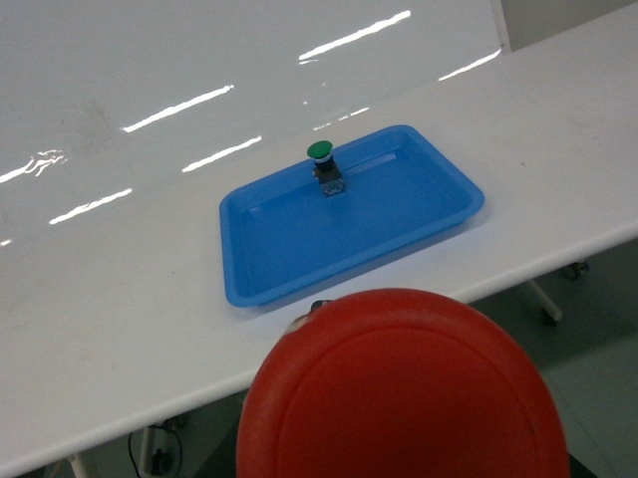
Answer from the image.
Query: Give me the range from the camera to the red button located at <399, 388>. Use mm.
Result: approx. 72mm
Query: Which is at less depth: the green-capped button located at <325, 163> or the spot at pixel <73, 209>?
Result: the green-capped button located at <325, 163>
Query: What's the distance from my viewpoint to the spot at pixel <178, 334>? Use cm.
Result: approx. 49.4cm
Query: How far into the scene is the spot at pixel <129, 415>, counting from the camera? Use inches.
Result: approx. 17.0in
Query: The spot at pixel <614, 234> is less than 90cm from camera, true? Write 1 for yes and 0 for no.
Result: 1
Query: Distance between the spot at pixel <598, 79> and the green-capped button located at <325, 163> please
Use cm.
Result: approx. 45.7cm
